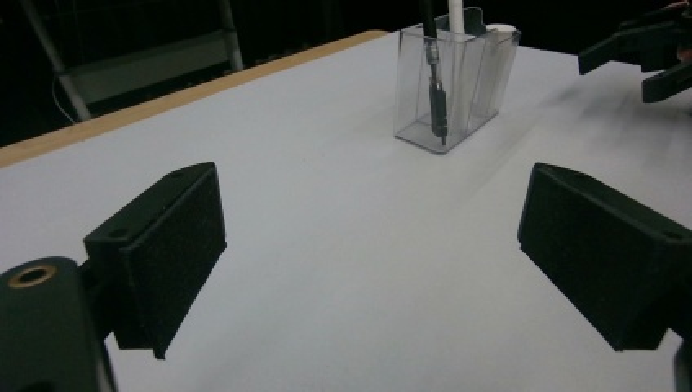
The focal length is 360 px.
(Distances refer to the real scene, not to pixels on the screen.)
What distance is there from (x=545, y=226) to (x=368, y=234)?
0.172 m

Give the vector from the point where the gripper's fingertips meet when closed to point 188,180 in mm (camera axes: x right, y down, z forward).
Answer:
(-47, -6, -29)

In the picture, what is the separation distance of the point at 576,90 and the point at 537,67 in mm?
88

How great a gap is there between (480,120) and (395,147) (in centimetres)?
9.6

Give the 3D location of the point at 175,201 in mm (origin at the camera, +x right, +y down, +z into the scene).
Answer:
(-36, 1, 74)

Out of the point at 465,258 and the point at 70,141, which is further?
the point at 70,141

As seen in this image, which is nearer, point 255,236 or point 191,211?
point 191,211

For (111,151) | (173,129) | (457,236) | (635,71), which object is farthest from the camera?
(635,71)

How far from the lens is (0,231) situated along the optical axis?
270 mm

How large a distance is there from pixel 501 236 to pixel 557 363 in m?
0.092

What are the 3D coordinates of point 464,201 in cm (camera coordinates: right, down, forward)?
(9.4, 0.4, 28.1)

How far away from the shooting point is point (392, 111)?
410 mm

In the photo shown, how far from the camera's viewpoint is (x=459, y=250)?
0.242 metres

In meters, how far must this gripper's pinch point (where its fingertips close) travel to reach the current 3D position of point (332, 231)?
0.153

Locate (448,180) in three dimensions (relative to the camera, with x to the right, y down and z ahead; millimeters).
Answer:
(87, -14, 304)

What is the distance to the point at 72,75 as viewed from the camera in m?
1.421

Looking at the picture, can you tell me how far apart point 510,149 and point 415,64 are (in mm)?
125

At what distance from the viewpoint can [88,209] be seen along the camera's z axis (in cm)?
28.8

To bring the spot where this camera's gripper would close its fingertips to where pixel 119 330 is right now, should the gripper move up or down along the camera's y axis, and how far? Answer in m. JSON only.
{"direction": "down", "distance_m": 0.024}

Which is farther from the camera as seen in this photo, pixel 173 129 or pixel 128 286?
pixel 173 129

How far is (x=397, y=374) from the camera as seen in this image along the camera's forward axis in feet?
0.583

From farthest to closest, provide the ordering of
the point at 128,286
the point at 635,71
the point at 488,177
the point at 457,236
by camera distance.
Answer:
the point at 635,71
the point at 488,177
the point at 457,236
the point at 128,286

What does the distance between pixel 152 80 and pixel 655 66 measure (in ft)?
6.017

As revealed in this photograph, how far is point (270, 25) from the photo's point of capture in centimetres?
245.9

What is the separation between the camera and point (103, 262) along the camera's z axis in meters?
0.062

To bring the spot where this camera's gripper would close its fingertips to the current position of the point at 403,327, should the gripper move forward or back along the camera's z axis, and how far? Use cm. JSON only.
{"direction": "forward", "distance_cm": 8.7}

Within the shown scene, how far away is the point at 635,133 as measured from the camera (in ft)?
1.167
